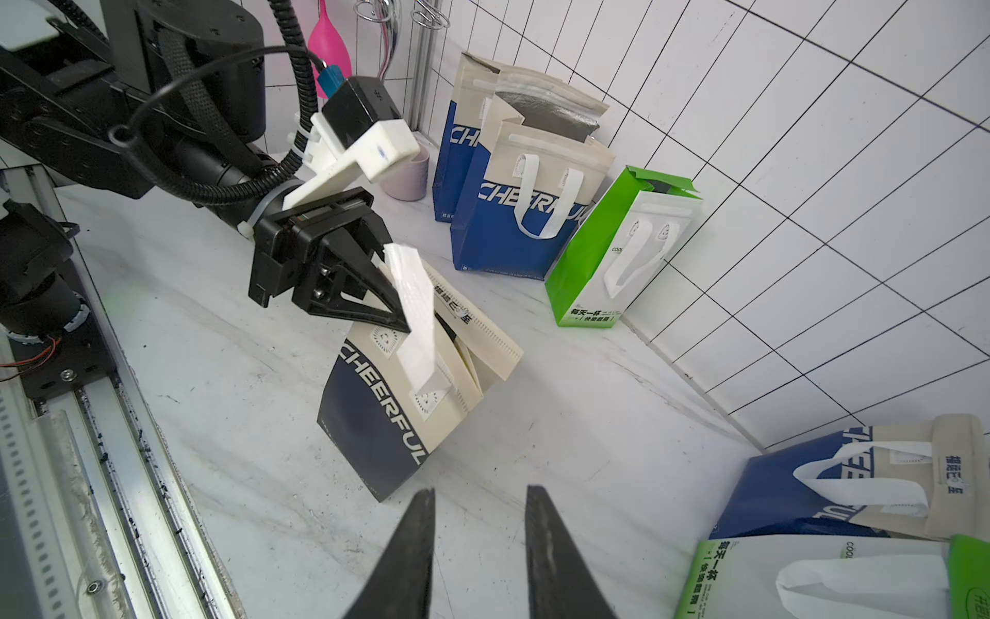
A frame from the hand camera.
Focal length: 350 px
### remaining fingertip advance to the white handle strap (inches)? Answer in a sentence.
The gripper's remaining advance to be level with the white handle strap is 6.3 inches.

### Lateral offset, tool tip to the white handle strap (inches)? Answer in a sentence.
The lateral shift required before the jaws line up with the white handle strap is 1.9 inches to the left.

### Tell me whether the takeout bag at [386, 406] sits left of the fingers.
Yep.

### How far ahead of the fingertips, along the gripper's axis, is the takeout bag (inches)? Answer in a sentence.
Along the gripper's pointing direction, the takeout bag lies ahead of the fingertips by 7.1 inches.

